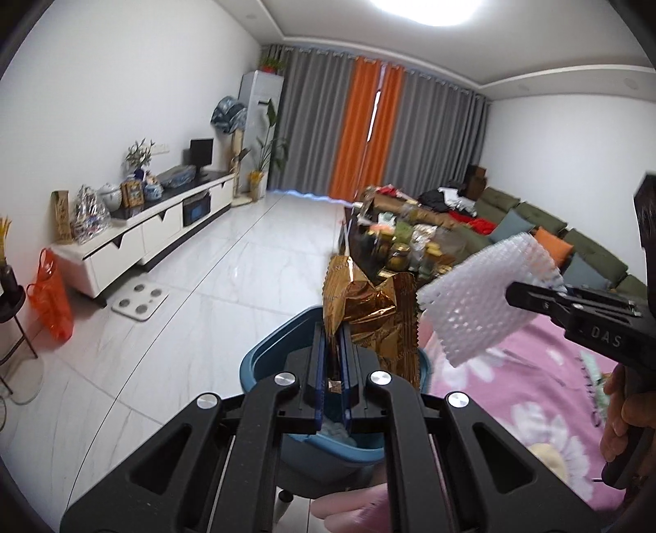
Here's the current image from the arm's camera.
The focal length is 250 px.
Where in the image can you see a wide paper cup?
not in frame

Where in the image can you see the crumpled gold foil wrapper?
(371, 316)

What's the depth to the floor scale? No need to be exact.
about 1.1m

Locate a white TV cabinet with one point.
(140, 242)

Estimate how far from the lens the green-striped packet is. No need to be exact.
can't see any green-striped packet

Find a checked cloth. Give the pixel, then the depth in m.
not visible

